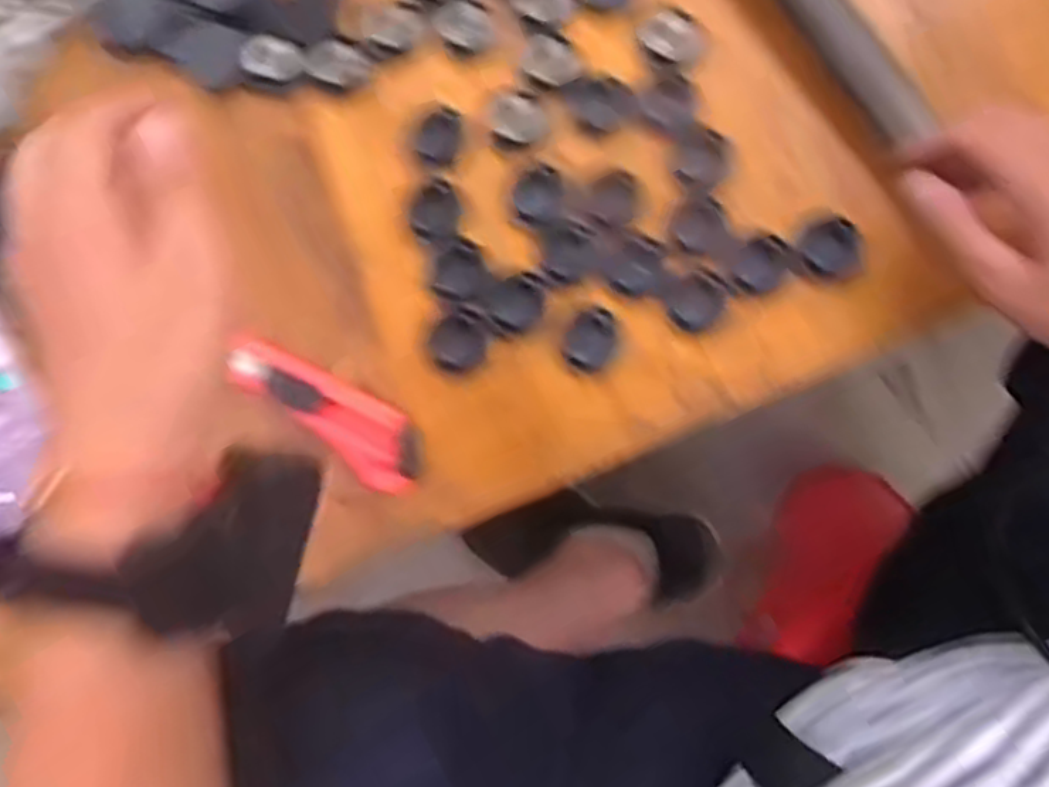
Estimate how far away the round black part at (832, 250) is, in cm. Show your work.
Opposite edges: (793, 247), (862, 247)
Real span ≈ 3.3 cm
Apparent span = 862 − 793 = 69 px
Focal length ≈ 970 px
Depth = focal length × real span ÷ apparent span = 970 × 3.3 ÷ 69 = 46.4 cm
